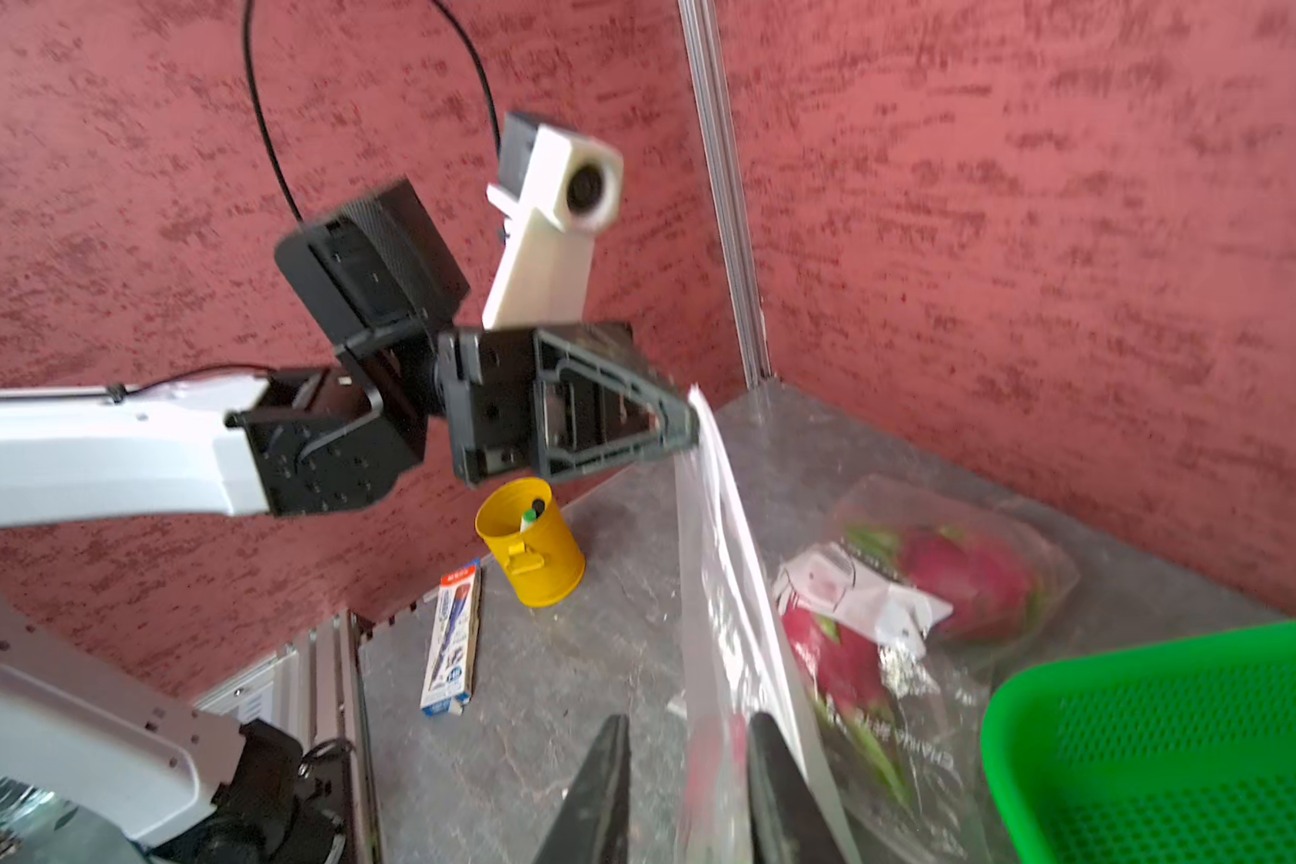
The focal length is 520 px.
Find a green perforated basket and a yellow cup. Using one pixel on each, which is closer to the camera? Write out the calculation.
Green perforated basket: at (1213, 776), depth ≈ 36.3 cm
Yellow cup: at (541, 559), depth ≈ 59.3 cm
Compare the depths: 36.3 < 59.3
Closer: green perforated basket
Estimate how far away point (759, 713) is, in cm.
9.2
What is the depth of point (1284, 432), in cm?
38.3
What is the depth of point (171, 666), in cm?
62.6
